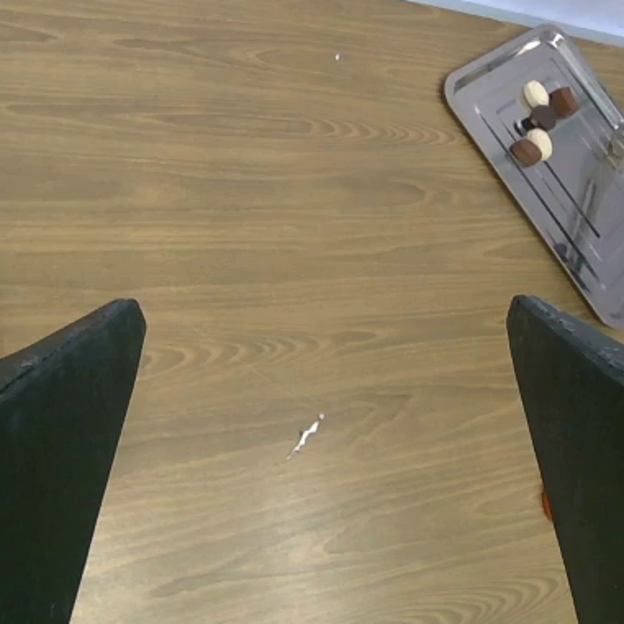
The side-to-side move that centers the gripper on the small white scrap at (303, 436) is 19 mm to the left.
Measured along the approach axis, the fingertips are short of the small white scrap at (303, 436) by 126 mm.
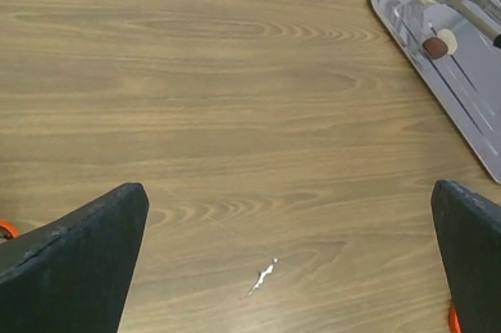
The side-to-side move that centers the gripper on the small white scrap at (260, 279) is 31 mm to the left.
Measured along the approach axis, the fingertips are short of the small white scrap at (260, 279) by 132 mm.
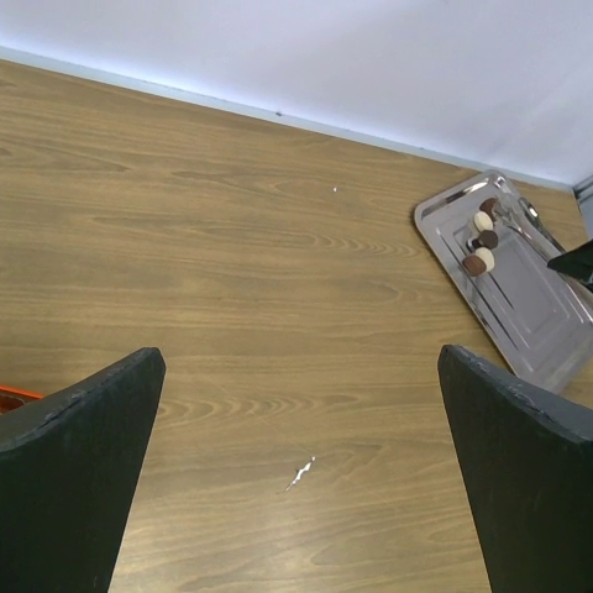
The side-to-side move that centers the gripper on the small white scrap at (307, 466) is 5 mm to the right.
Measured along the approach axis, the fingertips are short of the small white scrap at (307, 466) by 115 mm.
